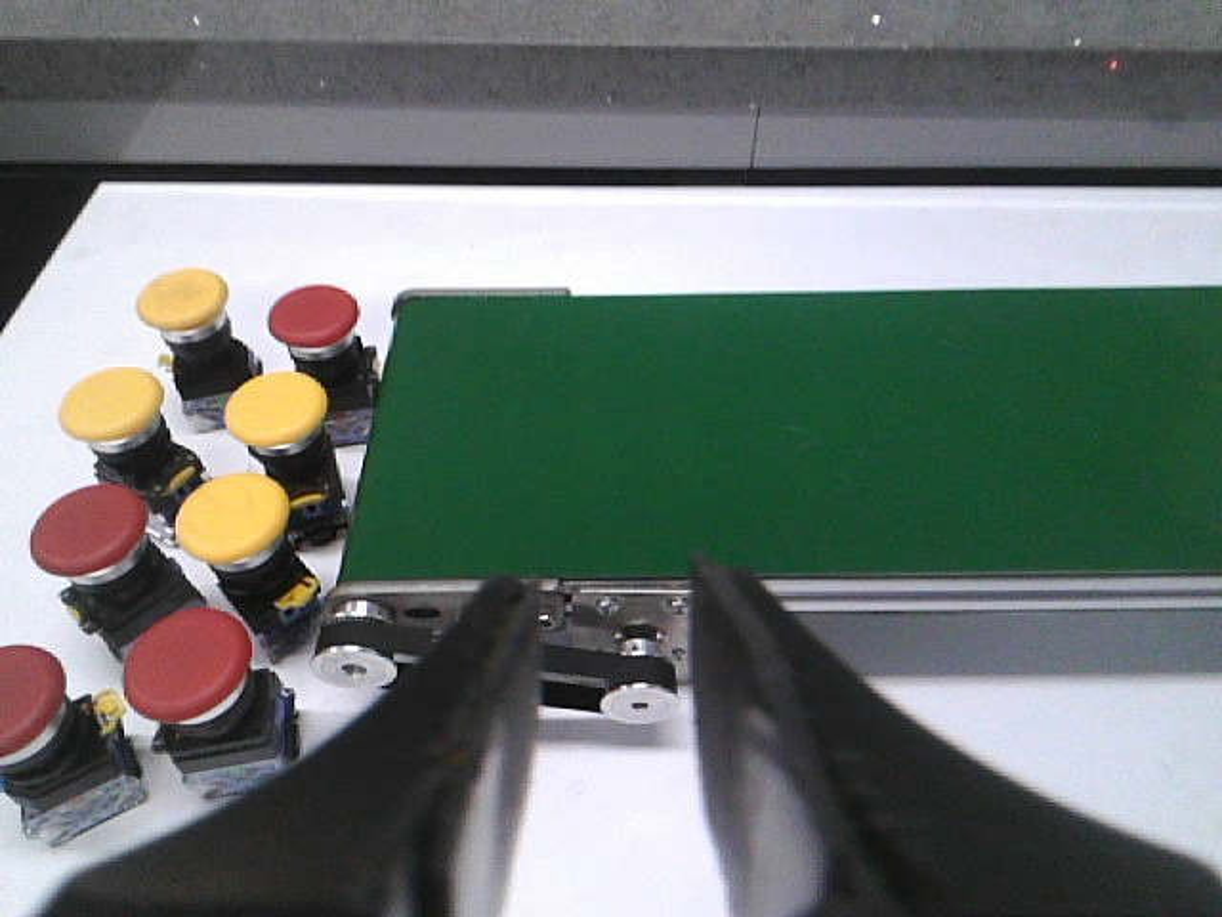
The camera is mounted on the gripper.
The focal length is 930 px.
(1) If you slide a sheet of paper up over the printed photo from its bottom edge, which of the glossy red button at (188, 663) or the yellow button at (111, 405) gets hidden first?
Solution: the glossy red button
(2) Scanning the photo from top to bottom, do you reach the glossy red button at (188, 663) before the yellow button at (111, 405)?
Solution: no
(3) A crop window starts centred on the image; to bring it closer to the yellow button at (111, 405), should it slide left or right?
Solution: left
